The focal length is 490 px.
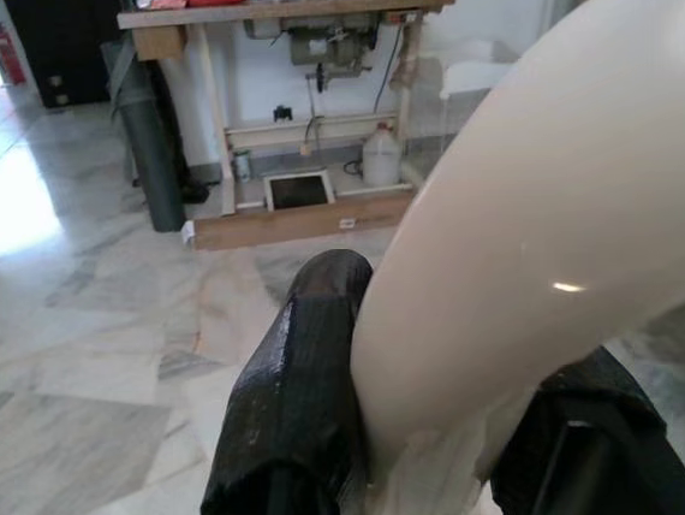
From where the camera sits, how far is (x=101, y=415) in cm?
103.1

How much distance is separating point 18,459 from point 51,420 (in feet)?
0.31

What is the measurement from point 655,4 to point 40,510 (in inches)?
43.65

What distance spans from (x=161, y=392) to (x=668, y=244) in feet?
3.81

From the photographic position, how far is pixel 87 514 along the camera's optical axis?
0.86 m

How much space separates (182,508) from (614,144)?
987 millimetres

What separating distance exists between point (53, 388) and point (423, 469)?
4.171ft

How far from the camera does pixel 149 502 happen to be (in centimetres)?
87.1

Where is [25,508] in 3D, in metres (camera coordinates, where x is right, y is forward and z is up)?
(-0.580, 0.865, -0.459)

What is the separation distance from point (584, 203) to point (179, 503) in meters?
0.99

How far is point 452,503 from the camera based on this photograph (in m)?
0.07

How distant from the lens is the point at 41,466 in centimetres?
93.2

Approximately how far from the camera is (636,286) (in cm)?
5.7

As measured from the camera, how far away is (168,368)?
114.2 centimetres

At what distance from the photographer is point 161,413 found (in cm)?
103.4

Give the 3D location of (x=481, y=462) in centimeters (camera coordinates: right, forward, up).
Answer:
(1.9, 6.7, -2.8)

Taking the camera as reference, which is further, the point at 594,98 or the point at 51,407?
the point at 51,407

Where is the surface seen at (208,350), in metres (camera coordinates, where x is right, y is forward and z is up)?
(-0.332, 1.193, -0.232)

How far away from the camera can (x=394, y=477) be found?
6.7 centimetres

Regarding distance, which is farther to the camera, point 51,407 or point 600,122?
point 51,407
